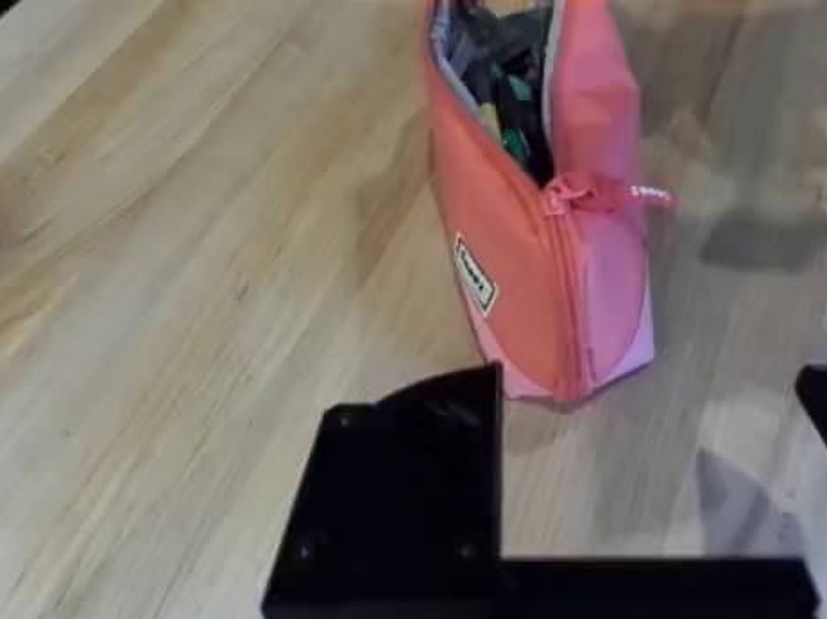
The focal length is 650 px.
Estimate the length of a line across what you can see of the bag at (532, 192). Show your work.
Physical span ≈ 9.4 cm
Edges: (445, 215), (637, 166)
Apparent span = √((637 − 445)² + (215 − 166)²) = 198 px
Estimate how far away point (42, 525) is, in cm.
28.1
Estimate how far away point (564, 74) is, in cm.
29.7
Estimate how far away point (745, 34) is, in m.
0.439
